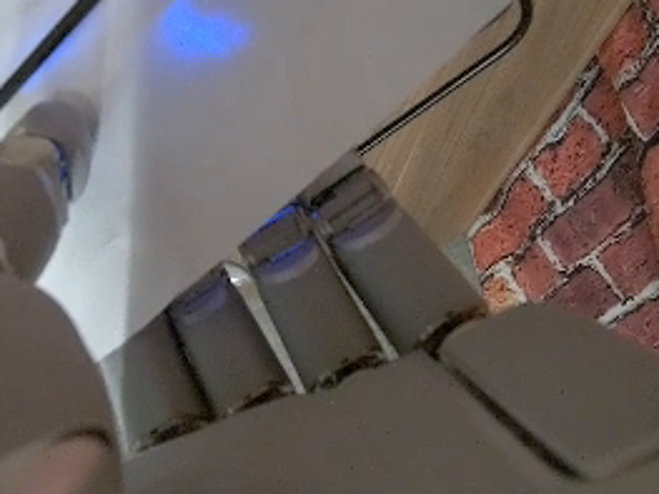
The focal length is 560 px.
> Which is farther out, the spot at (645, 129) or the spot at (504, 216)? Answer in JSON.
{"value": "spot at (504, 216)"}
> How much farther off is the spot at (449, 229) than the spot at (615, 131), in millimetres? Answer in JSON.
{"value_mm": 246}
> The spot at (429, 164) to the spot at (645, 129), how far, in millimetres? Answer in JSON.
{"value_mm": 208}
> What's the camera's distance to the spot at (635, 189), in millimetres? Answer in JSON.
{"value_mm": 643}
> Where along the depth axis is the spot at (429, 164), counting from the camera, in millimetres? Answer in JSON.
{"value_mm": 696}
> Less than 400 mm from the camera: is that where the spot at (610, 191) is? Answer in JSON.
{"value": false}
